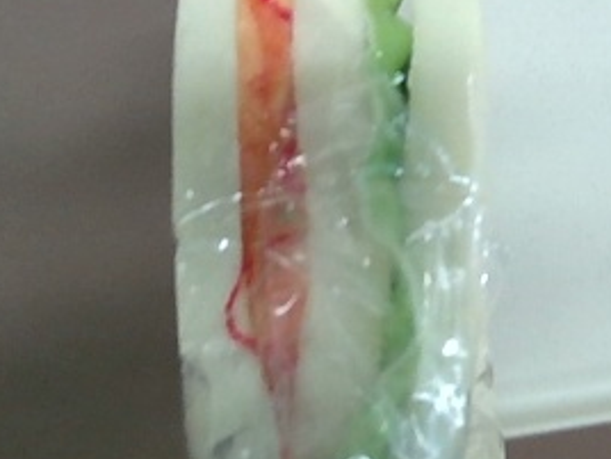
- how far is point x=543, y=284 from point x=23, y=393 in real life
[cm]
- I'd say 21.7 centimeters.
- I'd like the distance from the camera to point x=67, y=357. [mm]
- Depth: 389 millimeters.
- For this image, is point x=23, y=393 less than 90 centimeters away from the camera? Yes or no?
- yes
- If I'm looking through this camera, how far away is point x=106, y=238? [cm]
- That's 37.1 centimeters.
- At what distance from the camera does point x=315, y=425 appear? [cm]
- I'd estimate 11.0 centimeters.
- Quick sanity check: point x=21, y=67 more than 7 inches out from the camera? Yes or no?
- yes
